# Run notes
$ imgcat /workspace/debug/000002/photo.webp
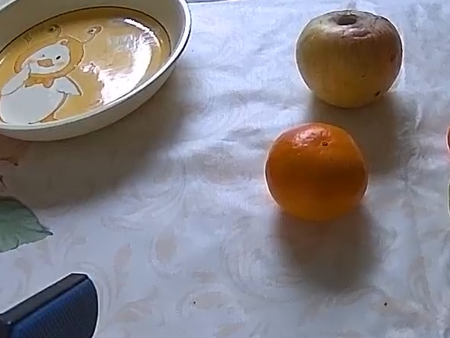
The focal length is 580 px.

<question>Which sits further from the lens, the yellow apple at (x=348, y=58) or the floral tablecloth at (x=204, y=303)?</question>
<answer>The yellow apple.</answer>
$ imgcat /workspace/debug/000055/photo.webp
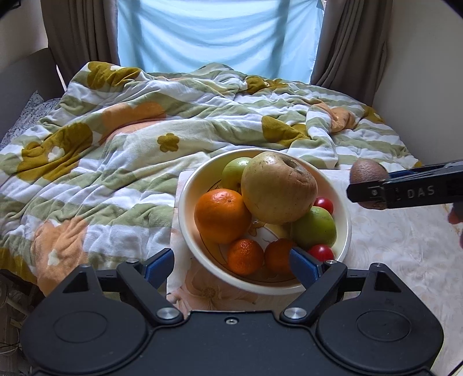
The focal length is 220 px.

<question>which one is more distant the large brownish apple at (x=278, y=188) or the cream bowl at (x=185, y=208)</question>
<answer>The cream bowl.</answer>
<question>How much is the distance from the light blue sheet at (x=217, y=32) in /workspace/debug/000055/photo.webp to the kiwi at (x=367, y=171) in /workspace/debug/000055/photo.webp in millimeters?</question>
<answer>About 1304 mm.</answer>
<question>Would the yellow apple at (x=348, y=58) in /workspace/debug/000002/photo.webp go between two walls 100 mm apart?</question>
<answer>Yes.</answer>
